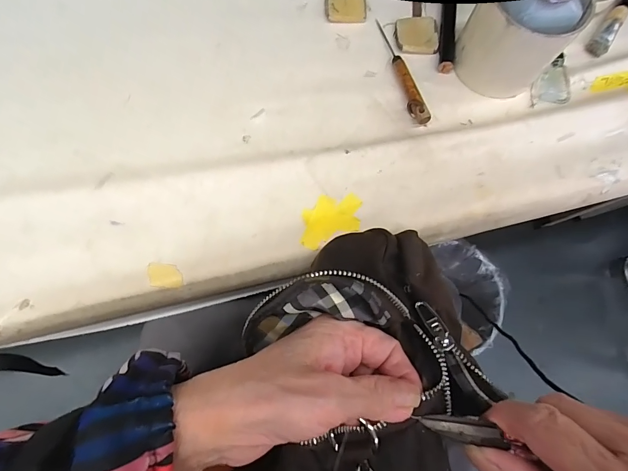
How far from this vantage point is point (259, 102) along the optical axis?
308mm

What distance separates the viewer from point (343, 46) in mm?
325

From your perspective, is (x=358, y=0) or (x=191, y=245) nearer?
(x=191, y=245)

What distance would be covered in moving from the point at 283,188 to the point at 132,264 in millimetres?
131

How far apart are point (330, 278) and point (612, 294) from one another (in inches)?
40.04

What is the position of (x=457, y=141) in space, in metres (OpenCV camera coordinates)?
(0.124, -0.081, 0.300)

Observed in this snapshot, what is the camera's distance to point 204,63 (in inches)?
12.57

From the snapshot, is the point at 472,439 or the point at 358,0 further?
the point at 358,0

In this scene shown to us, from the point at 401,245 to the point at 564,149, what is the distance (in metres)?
0.19

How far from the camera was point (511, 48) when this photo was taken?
0.874ft

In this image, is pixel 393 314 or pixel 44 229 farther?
pixel 44 229

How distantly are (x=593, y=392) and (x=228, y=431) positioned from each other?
1092mm

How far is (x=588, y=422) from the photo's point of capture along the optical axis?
0.14 metres

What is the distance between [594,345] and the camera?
0.88 m

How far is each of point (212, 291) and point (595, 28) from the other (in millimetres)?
431

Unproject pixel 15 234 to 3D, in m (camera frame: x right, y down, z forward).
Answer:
(-0.228, -0.001, 0.263)

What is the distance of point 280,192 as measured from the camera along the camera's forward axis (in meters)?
0.28

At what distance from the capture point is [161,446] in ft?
0.45

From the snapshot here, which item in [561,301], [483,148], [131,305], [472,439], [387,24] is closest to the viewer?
[472,439]

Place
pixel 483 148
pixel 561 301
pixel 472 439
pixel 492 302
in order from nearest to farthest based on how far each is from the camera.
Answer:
pixel 472 439
pixel 483 148
pixel 492 302
pixel 561 301

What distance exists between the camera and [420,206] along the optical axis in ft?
0.94

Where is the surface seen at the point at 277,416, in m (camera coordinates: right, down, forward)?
(-0.015, 0.076, 0.144)

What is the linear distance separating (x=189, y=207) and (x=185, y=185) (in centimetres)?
1.9
